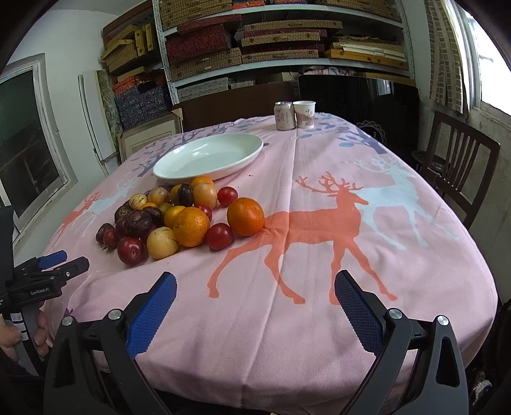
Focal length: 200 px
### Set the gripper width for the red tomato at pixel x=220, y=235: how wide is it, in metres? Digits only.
0.032

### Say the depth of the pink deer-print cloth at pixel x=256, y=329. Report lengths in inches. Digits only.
5.4

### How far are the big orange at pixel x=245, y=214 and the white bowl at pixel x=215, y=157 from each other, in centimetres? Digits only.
28.5

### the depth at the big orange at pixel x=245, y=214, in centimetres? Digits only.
21.5

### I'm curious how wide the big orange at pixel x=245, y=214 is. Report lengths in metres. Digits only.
0.041

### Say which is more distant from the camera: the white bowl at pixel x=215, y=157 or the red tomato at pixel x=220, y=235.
white bowl

